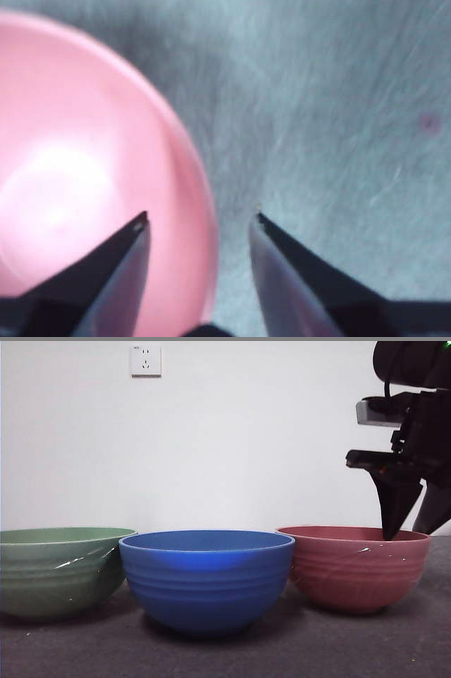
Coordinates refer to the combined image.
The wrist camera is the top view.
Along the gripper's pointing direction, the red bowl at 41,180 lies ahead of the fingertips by 6.3 cm.
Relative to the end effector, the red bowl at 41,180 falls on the left.
